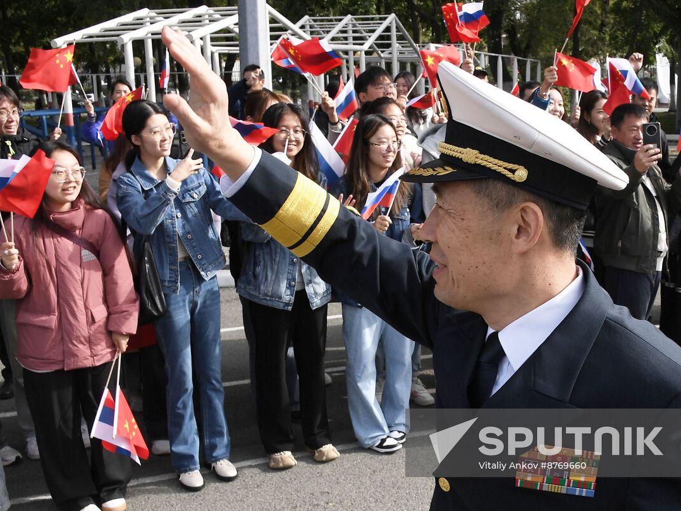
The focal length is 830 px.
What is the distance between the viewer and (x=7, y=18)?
3030 cm

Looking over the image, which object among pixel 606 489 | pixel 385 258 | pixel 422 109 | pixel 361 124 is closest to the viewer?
pixel 606 489

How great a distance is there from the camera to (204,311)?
468 cm

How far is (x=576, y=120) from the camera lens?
26.9 feet

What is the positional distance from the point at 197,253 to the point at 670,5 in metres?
17.8

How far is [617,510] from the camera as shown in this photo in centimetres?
151

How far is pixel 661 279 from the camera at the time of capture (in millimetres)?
6095

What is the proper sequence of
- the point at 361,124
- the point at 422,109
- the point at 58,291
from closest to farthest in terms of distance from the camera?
the point at 58,291, the point at 361,124, the point at 422,109

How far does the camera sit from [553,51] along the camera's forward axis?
25444 mm

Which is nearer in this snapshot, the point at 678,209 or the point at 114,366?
the point at 114,366

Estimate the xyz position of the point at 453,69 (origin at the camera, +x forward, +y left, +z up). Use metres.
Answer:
(1.78, -0.24, 0.40)

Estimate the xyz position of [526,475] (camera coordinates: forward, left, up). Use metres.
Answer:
(1.60, -0.36, -0.43)

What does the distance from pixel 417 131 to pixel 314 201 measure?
5.83 meters

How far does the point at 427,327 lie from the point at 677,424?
673mm

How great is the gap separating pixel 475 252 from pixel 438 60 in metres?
5.85

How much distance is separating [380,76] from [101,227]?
11.5 feet

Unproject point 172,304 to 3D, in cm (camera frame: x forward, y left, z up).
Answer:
(456, 90, -26)

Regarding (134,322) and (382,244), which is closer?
(382,244)

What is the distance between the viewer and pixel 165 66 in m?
7.34

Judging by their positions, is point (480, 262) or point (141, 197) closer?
point (480, 262)

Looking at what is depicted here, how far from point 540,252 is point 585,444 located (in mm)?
386

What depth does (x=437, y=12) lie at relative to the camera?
24.7m

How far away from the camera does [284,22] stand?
12501 mm
